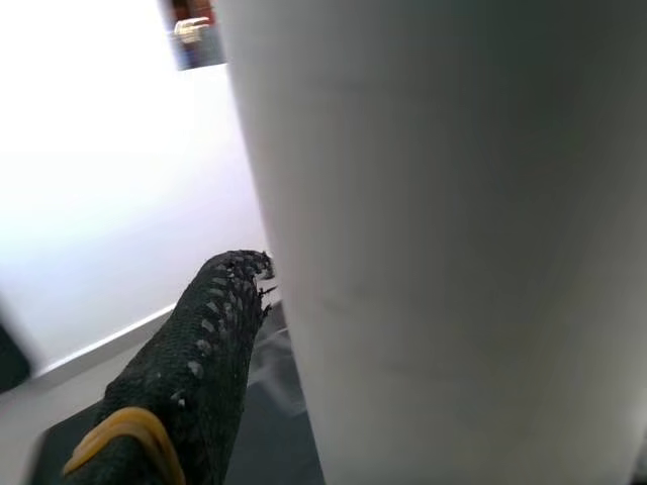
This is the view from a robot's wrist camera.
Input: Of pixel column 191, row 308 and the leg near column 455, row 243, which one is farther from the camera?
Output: pixel column 191, row 308
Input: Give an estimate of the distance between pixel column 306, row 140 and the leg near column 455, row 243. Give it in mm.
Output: 22 mm
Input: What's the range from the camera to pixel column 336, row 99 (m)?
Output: 0.045 m
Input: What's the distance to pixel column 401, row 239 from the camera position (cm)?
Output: 5.1 cm
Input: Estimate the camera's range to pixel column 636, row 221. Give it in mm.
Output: 63 mm
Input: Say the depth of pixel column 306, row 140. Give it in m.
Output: 0.046 m
